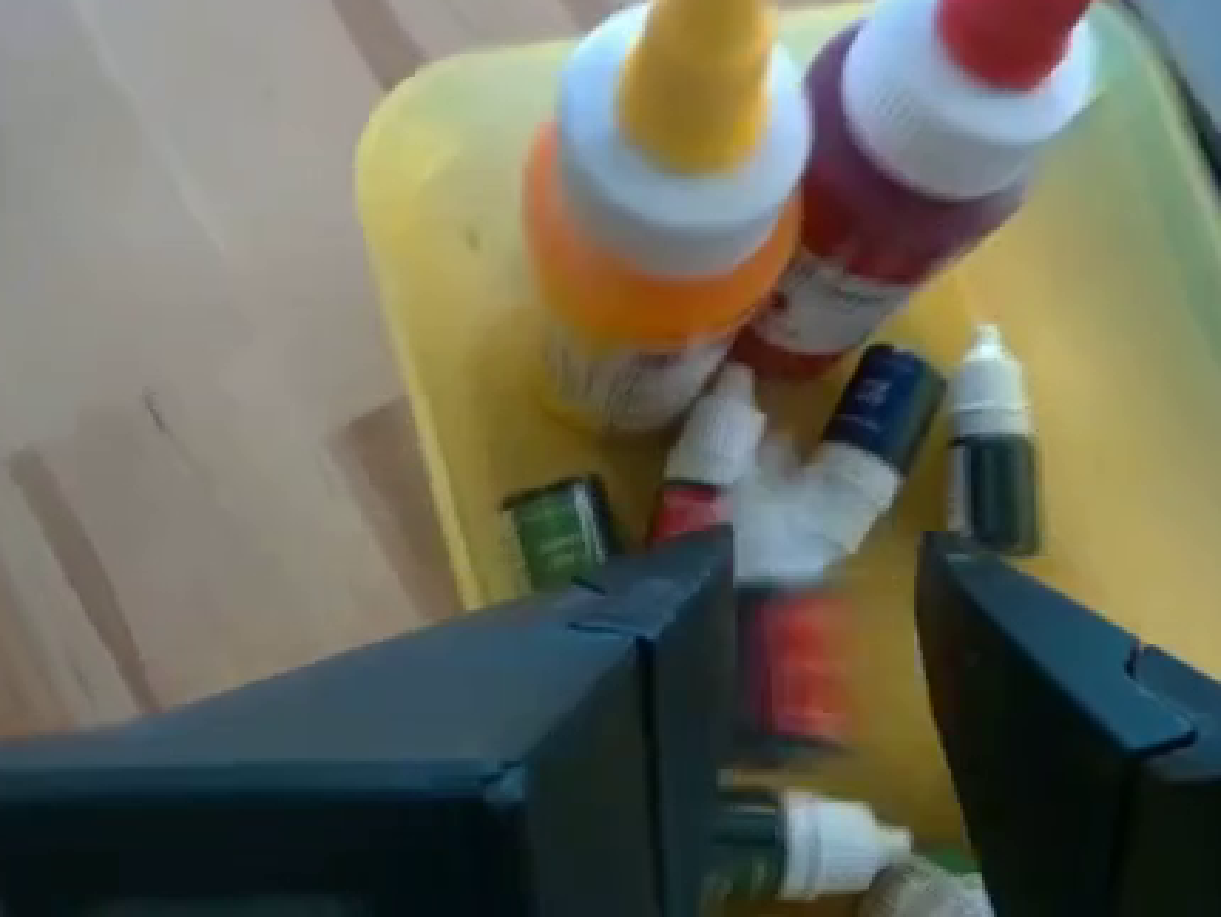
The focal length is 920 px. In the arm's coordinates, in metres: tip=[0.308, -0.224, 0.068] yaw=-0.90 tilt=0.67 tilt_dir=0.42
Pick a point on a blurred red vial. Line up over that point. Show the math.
Blurred red vial: at (796, 668)
Where the gripper would land: (750, 600)
Error right in the picture: about 0.008 m
Error up in the picture: about -0.012 m
Picture right, in the arm's axes = (cos(yaw), sin(yaw)) = (cos(-0.90), sin(-0.90)) = (0.622, -0.783)
Picture up, in the arm's axes = (-sin(yaw), cos(yaw)) = (0.783, 0.622)
Move = error right * picture right + error up * picture up = 0.008 * (0.622, -0.783) + (-0.012) * (0.783, 0.622) = (-0.004, -0.014) m
New position = tip + move = (0.308, -0.224) + (-0.004, -0.014) = (0.304, -0.238) m
Length of the move = sqrt((-0.004)^2 + (-0.014)^2) = 0.015 m
Lined up already (within 0.02 m)? 0.015 < 0.02, so yes
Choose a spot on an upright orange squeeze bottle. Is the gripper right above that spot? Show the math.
Upright orange squeeze bottle: at (663, 180)
Where the gripper would land: (750, 600)
Error right in the picture: about -0.025 m
Error up in the picture: about 0.036 m
Picture right, in the arm's axes = (cos(yaw), sin(yaw)) = (cos(-0.90), sin(-0.90)) = (0.622, -0.783)
Picture up, in the arm's axes = (-sin(yaw), cos(yaw)) = (0.783, 0.622)
Move = error right * picture right + error up * picture up = -0.025 * (0.622, -0.783) + 0.036 * (0.783, 0.622) = (0.013, 0.042) m
New position = tip + move = (0.308, -0.224) + (0.013, 0.042) = (0.321, -0.182) m
Length of the move = sqrt(0.013^2 + 0.042^2) = 0.044 m
Lined up (within 0.02 m)? 0.044 >= 0.02, so no
